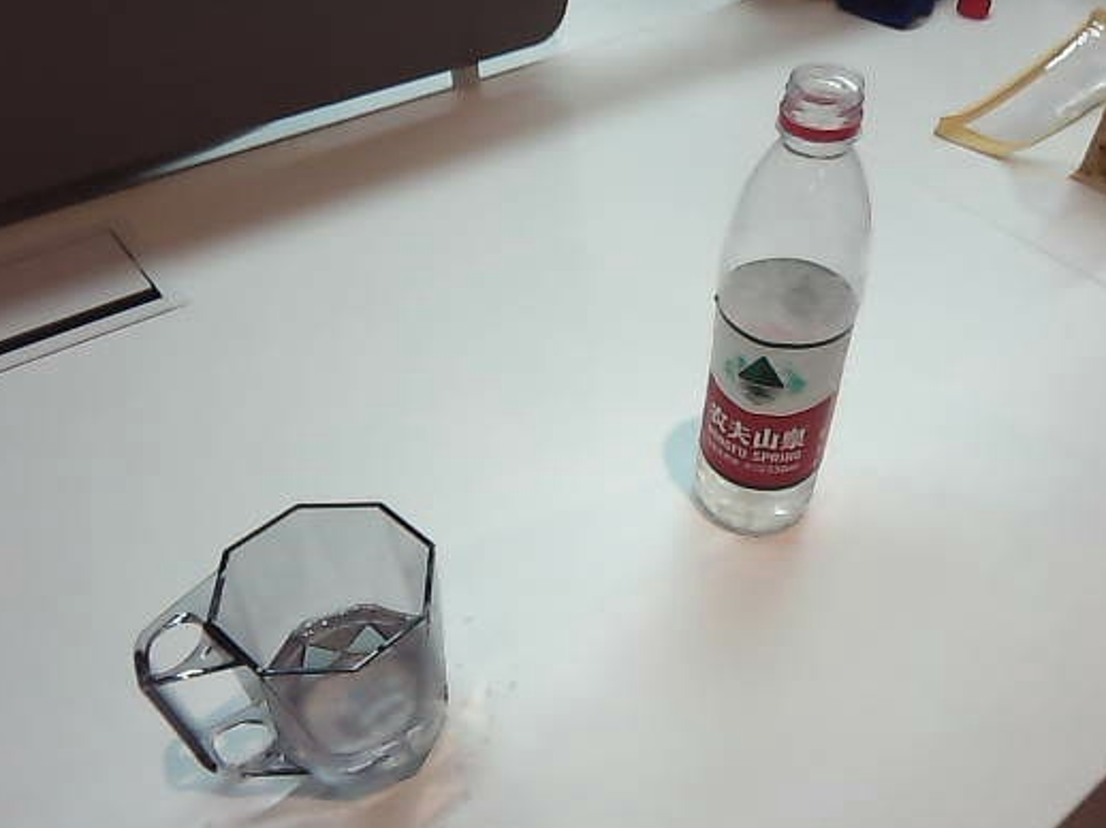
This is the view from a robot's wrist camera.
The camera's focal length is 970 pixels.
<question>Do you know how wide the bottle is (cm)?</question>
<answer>About 5.9 cm.</answer>
